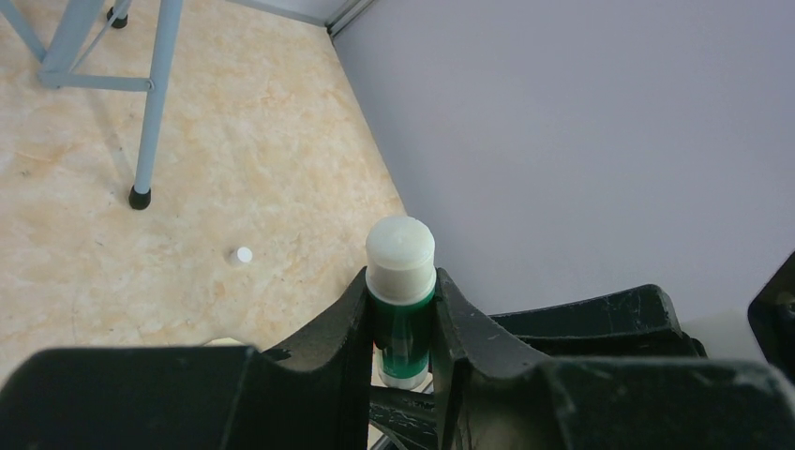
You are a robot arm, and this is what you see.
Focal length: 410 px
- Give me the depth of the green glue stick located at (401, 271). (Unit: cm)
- The camera is 10.1 centimeters from the green glue stick located at (401, 271).
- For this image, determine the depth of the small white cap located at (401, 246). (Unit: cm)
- It's 10.3 centimeters away.
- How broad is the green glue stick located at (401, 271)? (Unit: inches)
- Probably around 0.6 inches.
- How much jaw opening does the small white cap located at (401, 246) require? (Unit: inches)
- roughly 0.7 inches
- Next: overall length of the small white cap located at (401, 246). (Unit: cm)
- I make the small white cap located at (401, 246) about 2.4 centimeters.
